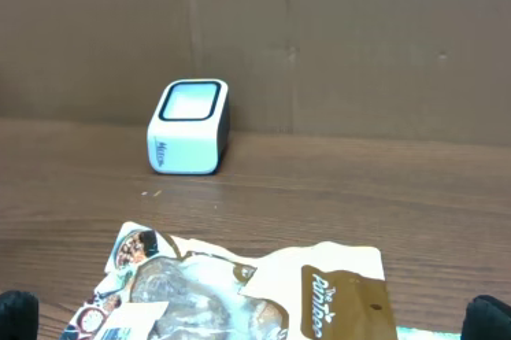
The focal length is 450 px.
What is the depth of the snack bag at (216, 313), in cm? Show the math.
Physical span ≈ 22.1 cm
Edges: (82, 306), (393, 323)
Span in pixels = √((393 - 82)² + (323 - 306)²) = 311 px
Depth = focal length × physical span / span in pixels = 450 × 22.1 / 311 = 32.0 cm
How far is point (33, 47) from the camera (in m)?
0.76
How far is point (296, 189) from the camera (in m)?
0.51
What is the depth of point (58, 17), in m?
0.71
